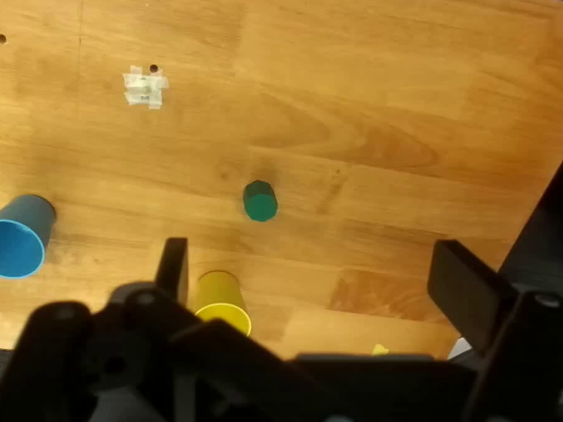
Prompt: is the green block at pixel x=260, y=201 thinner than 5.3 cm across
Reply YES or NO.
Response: YES

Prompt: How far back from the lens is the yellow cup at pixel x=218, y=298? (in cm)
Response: 55.5 cm

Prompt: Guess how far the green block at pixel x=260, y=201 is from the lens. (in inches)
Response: 21.2 in

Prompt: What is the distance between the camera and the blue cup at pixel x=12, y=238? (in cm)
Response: 55.6 cm

